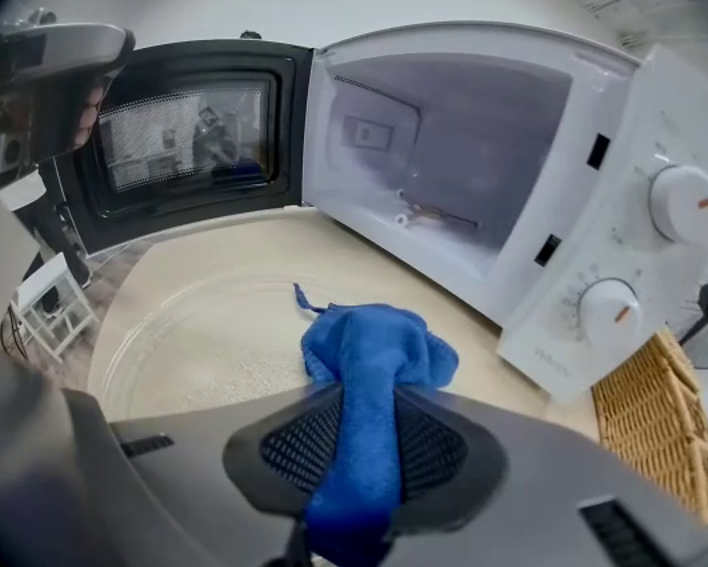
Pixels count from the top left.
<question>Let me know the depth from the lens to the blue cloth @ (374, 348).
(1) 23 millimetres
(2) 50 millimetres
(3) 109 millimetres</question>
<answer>(3) 109 millimetres</answer>
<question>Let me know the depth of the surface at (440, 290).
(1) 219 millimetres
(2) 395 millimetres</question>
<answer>(1) 219 millimetres</answer>
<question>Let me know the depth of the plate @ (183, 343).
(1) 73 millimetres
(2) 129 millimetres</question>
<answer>(2) 129 millimetres</answer>
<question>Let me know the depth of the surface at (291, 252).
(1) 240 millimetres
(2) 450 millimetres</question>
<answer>(1) 240 millimetres</answer>
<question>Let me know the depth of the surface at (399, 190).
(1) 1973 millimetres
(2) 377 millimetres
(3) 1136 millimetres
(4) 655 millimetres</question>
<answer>(2) 377 millimetres</answer>
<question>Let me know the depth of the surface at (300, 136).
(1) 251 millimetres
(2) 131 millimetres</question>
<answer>(1) 251 millimetres</answer>
